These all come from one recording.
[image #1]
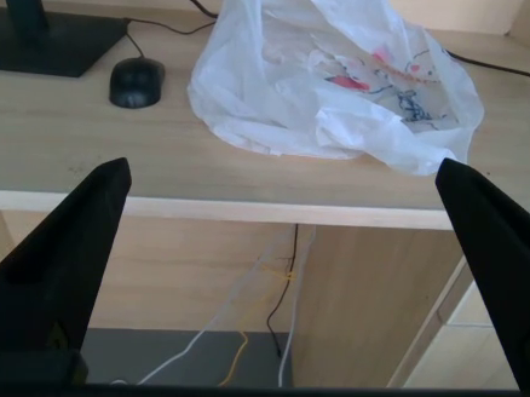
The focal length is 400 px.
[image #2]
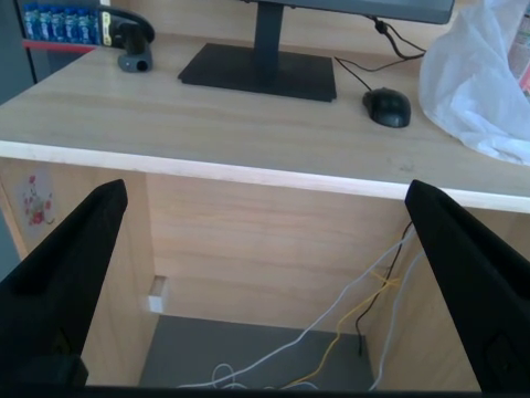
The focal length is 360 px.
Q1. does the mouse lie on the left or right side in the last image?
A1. Right.

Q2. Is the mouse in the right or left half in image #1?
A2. Left.

